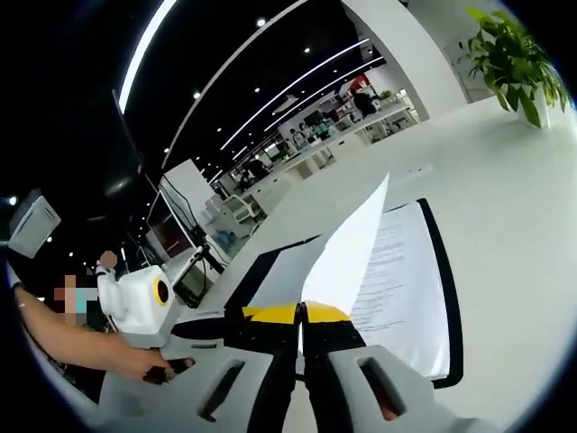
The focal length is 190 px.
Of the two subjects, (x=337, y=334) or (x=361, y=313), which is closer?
(x=337, y=334)

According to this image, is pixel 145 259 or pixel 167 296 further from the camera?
pixel 145 259

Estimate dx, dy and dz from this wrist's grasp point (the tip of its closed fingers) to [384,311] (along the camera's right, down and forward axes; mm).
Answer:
(96, 41, 56)

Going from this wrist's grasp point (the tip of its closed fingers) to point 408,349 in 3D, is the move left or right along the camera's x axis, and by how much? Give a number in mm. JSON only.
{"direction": "right", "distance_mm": 98}

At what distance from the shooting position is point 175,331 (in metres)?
0.15

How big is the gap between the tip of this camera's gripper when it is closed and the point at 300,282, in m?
0.22

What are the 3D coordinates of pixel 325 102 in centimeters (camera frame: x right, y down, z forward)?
(78.2, -313.3, 430.4)

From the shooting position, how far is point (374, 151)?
0.80 meters

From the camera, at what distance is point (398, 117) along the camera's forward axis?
3.12 m

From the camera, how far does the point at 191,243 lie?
566mm

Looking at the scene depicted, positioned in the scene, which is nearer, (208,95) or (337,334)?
(337,334)

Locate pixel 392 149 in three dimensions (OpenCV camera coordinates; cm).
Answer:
(38.7, -28.8, 65.9)

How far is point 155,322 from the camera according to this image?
0.12m

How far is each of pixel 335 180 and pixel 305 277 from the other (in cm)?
51.5

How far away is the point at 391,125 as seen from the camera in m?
3.44

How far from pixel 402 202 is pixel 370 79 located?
677.7 cm

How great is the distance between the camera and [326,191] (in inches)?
28.07

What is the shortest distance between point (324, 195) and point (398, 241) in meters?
0.46

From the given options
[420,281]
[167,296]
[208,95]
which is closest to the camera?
[167,296]

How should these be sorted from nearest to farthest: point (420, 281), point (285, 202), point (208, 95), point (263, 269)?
point (420, 281) < point (263, 269) < point (285, 202) < point (208, 95)

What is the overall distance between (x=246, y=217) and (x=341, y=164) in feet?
8.80

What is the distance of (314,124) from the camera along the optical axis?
534.2cm

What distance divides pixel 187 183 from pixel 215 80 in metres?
2.67

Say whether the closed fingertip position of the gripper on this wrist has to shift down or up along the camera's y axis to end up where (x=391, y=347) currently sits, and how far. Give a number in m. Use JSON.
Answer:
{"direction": "down", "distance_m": 0.060}

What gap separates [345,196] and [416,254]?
36.9 cm

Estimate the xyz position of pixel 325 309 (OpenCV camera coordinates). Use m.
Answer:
(0.016, 0.049, 0.096)

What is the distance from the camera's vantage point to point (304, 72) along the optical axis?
3.86 metres
